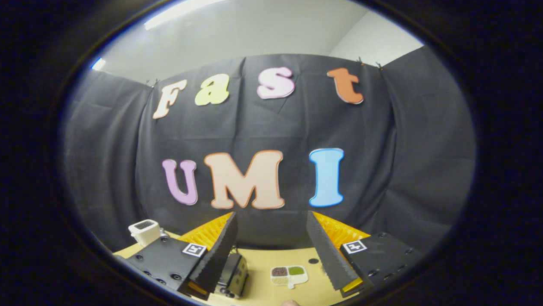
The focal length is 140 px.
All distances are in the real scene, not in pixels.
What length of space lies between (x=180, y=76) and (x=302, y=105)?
92.5cm

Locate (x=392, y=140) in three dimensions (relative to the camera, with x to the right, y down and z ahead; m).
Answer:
(0.693, -0.093, 0.589)

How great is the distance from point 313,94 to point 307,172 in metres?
0.452

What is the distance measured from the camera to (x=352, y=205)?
0.582m

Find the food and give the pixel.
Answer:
(289, 275)

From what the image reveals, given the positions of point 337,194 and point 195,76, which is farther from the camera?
point 195,76

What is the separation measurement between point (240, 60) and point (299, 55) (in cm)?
37.4

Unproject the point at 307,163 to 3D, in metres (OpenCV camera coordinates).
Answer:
(0.163, 0.056, 0.624)

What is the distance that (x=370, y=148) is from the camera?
23.58 inches

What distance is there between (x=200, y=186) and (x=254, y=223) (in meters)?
0.360

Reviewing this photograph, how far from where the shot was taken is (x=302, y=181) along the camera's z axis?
0.618 m

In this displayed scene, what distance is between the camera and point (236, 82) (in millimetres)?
683

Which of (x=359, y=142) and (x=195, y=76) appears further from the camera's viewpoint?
(x=195, y=76)

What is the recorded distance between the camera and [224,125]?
668mm

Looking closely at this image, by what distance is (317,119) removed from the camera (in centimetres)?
63.3

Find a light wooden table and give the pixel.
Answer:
[263,290]

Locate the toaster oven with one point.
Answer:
(233, 273)

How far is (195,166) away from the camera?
0.668 meters

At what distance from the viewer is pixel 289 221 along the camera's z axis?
0.602 m
